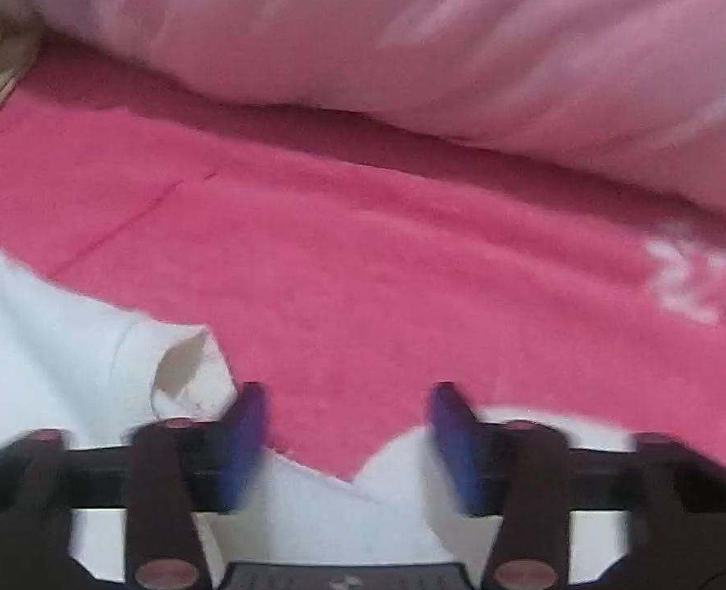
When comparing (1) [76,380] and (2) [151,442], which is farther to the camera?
(1) [76,380]

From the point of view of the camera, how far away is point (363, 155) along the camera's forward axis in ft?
0.828

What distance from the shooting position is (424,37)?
0.707 feet

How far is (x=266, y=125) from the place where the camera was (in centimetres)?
26.7

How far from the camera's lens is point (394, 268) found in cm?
21.5

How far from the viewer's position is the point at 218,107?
0.278 m

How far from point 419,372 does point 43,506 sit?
0.449ft

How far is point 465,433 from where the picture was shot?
0.106 meters

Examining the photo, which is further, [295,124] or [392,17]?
[295,124]

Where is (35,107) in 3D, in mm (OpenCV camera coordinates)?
(-180, -101, 291)

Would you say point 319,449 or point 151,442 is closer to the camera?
point 151,442

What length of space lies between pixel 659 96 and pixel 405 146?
108mm

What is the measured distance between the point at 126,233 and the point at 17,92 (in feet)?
0.515

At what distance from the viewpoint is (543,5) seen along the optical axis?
191mm

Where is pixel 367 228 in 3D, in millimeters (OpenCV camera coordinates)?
(2, -25, 226)

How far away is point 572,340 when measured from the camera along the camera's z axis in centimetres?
19.6

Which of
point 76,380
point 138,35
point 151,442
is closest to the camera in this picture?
point 151,442

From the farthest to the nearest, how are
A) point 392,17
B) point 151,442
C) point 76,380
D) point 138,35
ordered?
1. point 138,35
2. point 392,17
3. point 76,380
4. point 151,442

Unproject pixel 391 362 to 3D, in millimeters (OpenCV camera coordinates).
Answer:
(9, 21, 195)

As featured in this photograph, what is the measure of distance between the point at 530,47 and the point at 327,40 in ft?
0.267

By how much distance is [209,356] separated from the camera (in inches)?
7.65

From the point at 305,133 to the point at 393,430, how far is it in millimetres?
143

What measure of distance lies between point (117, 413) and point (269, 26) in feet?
0.535
